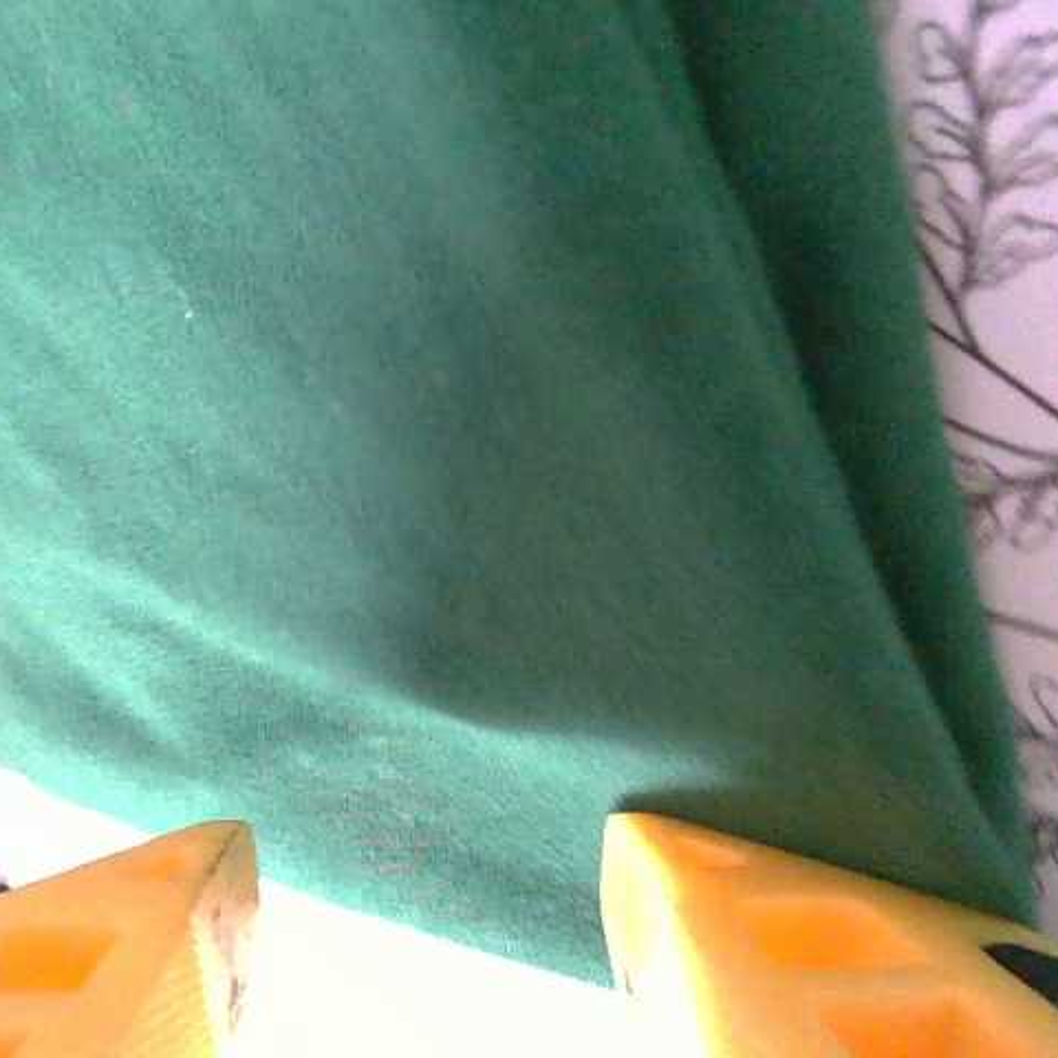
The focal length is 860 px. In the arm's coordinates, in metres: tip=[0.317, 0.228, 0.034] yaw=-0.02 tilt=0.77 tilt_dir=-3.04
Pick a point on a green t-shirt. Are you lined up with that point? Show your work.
Green t-shirt: pixel (382, 417)
Where the gripper would land if lowered vertically: (506, 789)
Error right in the picture: about -0.017 m
Error up in the picture: about 0.043 m
Picture right, in the arm's axes = (cos(yaw), sin(yaw)) = (cos(-0.02), sin(-0.02)) = (1.000, -0.020)
Picture up, in the arm's axes = (-sin(yaw), cos(yaw)) = (0.020, 1.000)
Move = error right * picture right + error up * picture up = -0.017 * (1.000, -0.020) + 0.043 * (0.020, 1.000) = (-0.016, 0.043) m
Goal = tip + move = (0.317, 0.228) + (-0.016, 0.043) = (0.301, 0.271) m
Length of the move = sqrt((-0.016)^2 + 0.043^2) = 0.046 m
Lined up (within 0.02 m)? 0.046 >= 0.02, so no
